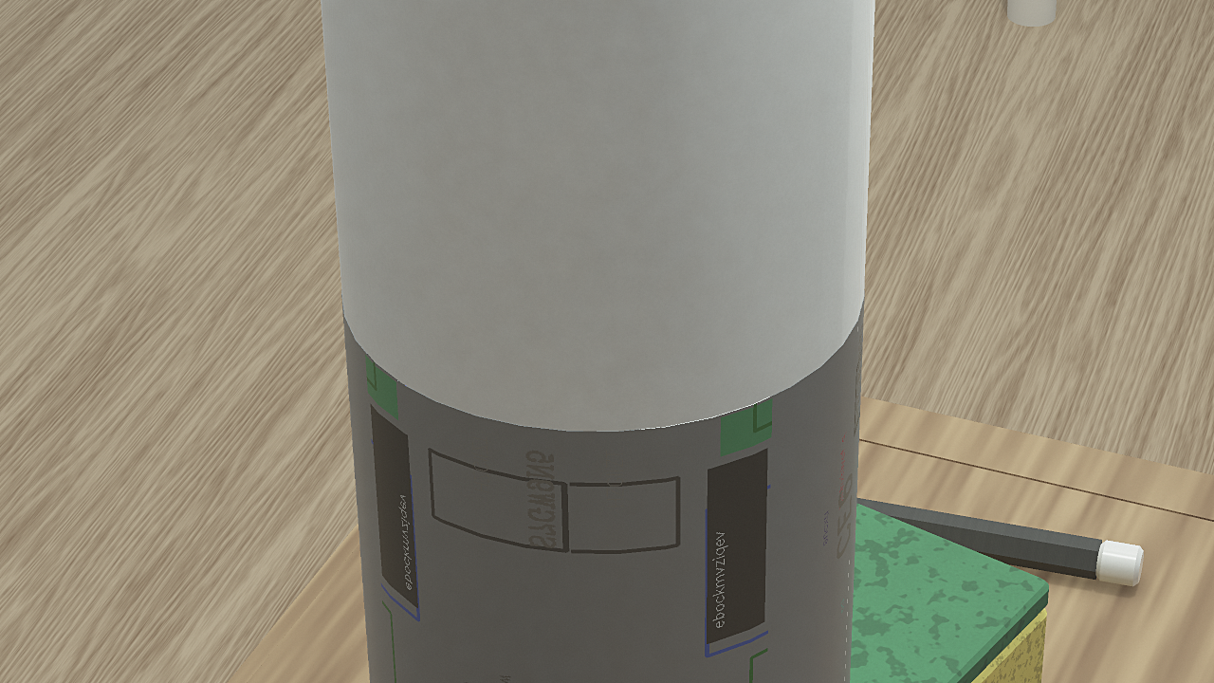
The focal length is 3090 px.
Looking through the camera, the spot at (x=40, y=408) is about 1.475m away.
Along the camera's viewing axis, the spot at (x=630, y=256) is 0.467m out.
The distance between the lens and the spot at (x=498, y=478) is 0.494m.
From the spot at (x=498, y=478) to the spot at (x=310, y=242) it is 1.115m.
